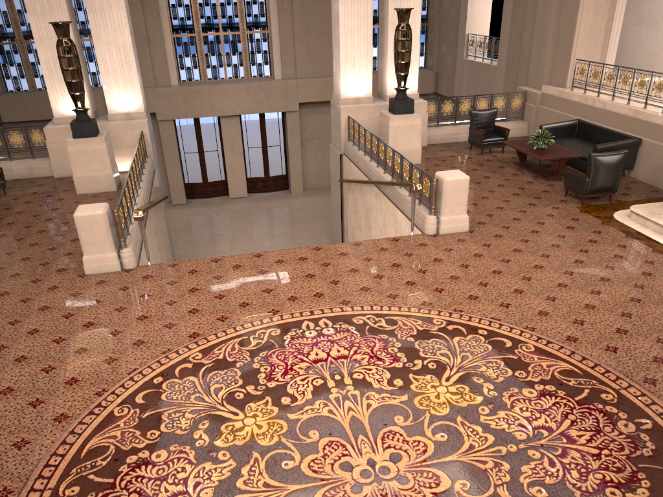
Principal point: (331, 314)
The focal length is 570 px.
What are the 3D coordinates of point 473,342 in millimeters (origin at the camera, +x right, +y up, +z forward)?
(1433, -283, 5751)

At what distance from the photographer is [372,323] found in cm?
613

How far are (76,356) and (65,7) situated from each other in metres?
7.94

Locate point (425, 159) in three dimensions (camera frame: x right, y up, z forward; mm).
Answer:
(1955, 3207, 11840)

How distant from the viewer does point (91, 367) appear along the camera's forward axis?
218 inches

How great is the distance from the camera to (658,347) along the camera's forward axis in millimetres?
5559

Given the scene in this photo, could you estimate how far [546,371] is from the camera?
17.3 ft

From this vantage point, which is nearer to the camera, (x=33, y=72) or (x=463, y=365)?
(x=463, y=365)

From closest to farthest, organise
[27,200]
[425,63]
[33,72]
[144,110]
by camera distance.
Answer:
[27,200], [144,110], [33,72], [425,63]

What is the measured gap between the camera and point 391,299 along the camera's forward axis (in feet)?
21.6

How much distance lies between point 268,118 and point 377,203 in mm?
9829

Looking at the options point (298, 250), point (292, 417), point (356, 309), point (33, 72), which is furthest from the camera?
point (33, 72)

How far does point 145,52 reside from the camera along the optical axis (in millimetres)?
16860

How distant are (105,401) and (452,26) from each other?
54.7 feet

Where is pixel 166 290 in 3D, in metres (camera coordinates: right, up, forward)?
(-2.01, 0.29, 6.94)

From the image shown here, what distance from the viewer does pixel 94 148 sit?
10.1 m

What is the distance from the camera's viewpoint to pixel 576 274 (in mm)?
6985

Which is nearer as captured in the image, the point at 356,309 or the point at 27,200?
the point at 356,309

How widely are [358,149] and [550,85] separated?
16.3 feet

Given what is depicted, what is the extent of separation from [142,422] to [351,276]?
10.7 ft

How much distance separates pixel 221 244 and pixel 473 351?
11.5 metres

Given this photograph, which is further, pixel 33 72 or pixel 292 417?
pixel 33 72

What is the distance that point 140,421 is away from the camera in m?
4.82
